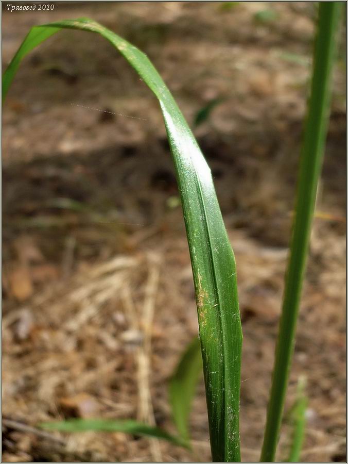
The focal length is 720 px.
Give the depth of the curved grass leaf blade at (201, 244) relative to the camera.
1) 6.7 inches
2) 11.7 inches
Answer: 1)
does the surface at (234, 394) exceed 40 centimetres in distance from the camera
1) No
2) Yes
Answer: 1)
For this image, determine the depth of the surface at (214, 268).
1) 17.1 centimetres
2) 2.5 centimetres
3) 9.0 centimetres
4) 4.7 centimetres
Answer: 1)
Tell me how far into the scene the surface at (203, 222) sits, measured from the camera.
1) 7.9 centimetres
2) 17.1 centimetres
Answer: 2)
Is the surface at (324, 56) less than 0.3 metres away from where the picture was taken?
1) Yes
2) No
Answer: 1)
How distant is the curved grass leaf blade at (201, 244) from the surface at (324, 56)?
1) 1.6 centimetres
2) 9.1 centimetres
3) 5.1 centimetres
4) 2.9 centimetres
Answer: 3)
